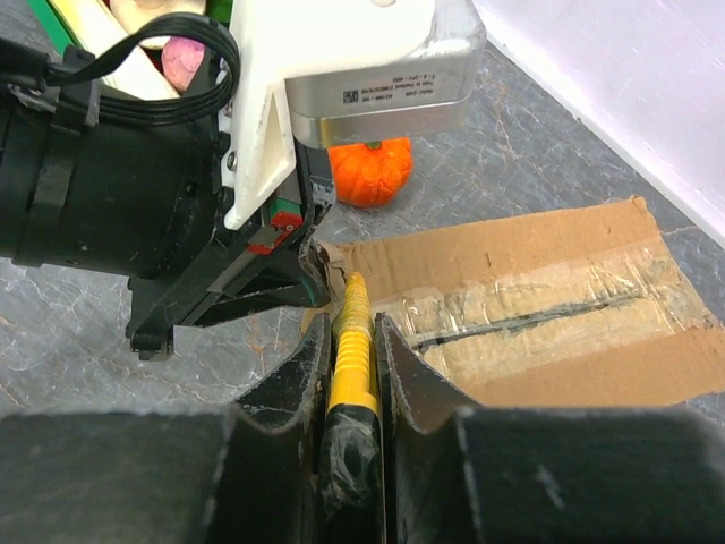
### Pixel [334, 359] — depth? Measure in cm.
11.3 cm.

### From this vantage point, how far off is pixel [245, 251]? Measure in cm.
12.9 cm.

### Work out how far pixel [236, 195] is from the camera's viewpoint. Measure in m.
0.113 m.

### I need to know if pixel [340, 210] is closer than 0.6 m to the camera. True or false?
True.

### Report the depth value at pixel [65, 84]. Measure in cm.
10.8 cm.

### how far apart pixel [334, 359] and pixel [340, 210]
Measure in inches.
10.9 in.

